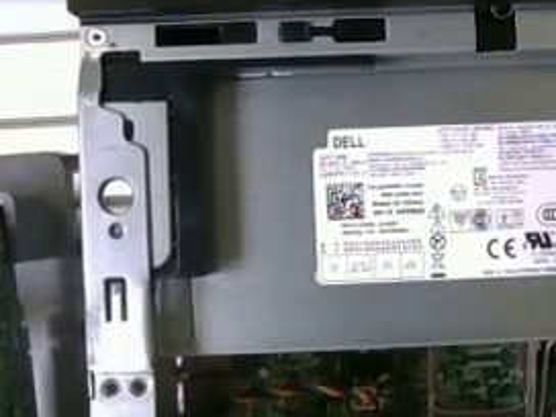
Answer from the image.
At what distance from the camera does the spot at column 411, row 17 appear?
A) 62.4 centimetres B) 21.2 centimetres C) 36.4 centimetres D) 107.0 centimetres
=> B) 21.2 centimetres
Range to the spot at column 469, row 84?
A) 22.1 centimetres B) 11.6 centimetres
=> A) 22.1 centimetres
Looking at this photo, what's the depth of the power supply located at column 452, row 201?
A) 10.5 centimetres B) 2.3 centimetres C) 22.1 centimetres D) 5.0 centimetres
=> C) 22.1 centimetres
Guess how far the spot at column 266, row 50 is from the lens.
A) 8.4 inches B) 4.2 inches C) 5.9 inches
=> A) 8.4 inches
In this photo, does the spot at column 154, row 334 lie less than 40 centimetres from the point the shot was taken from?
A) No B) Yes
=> B) Yes
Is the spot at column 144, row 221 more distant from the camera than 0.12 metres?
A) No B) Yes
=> B) Yes
